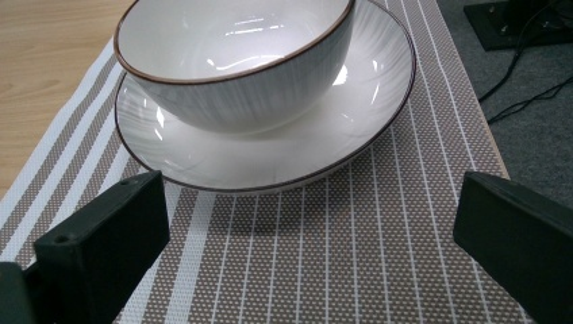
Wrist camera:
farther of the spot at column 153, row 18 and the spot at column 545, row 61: The spot at column 545, row 61
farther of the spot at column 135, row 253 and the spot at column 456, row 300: The spot at column 456, row 300
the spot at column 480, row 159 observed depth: 16 cm
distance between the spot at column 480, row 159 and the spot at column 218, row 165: 14 cm
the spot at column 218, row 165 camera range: 17 cm
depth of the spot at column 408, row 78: 15 cm
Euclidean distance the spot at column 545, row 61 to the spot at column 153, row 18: 138 cm
